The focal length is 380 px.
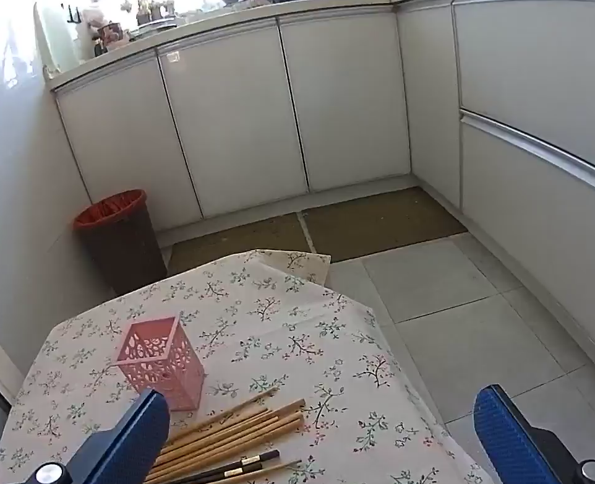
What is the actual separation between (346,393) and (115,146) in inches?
46.11

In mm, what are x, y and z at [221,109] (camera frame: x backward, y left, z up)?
(-1211, 256, 448)

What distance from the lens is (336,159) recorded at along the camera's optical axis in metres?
1.35

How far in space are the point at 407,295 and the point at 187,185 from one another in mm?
837

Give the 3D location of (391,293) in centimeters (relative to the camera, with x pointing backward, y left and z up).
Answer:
(-97.8, -24.7, -13.2)

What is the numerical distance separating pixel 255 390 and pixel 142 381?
0.485ft

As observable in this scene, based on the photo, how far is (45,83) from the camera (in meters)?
1.07

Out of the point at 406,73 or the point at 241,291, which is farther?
the point at 406,73

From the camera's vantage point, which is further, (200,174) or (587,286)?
(200,174)

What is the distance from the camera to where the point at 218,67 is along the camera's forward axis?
1148mm

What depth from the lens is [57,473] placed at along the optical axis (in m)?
0.06

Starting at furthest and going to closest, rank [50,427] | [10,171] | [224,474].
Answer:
1. [10,171]
2. [50,427]
3. [224,474]

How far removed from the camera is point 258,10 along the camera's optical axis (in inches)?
42.29

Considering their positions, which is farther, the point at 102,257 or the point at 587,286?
the point at 102,257

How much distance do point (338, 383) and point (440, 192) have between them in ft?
3.21

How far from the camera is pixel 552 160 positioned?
0.61 metres

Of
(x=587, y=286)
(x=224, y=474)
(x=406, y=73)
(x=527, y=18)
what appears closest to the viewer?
(x=224, y=474)

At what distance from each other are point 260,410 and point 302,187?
3.375ft

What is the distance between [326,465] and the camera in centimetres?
33.9

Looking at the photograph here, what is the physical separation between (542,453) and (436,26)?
3.524 ft

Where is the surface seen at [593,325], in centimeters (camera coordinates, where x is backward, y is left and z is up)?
(-59.1, -60.3, -15.3)

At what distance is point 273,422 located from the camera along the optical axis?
40.7 centimetres

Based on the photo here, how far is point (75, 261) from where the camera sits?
42.23 inches
